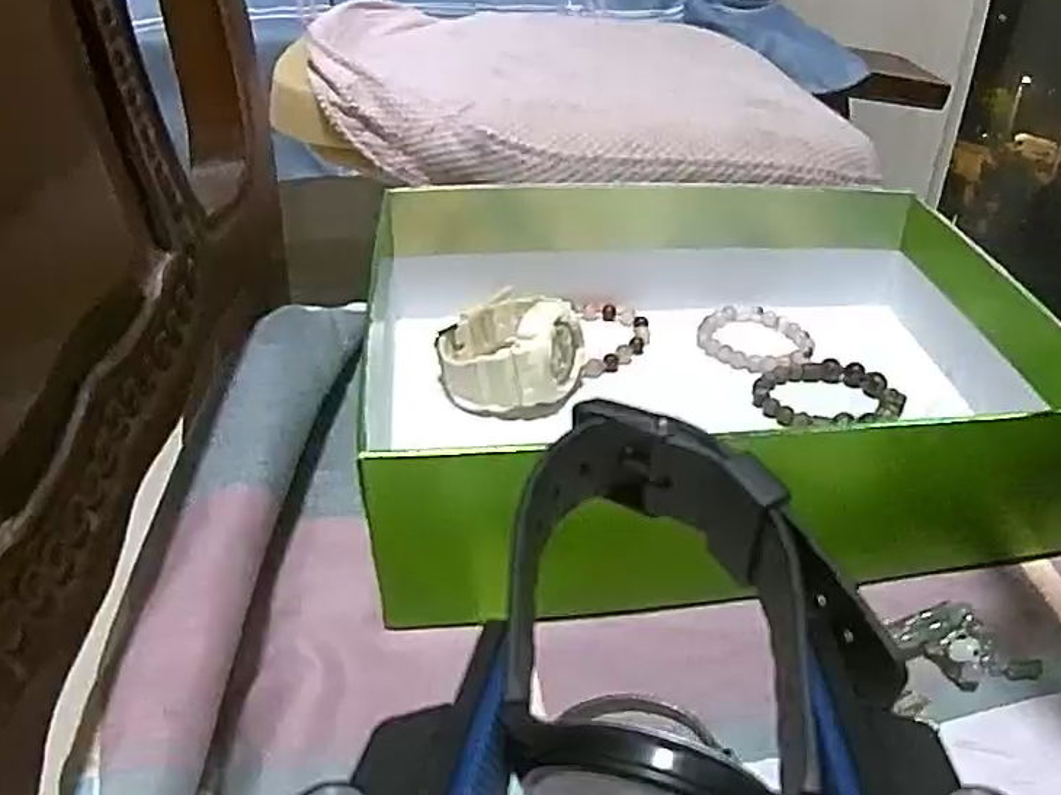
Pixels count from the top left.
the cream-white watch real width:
6 centimeters
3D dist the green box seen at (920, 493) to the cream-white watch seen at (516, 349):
17 centimeters
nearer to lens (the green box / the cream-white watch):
The green box
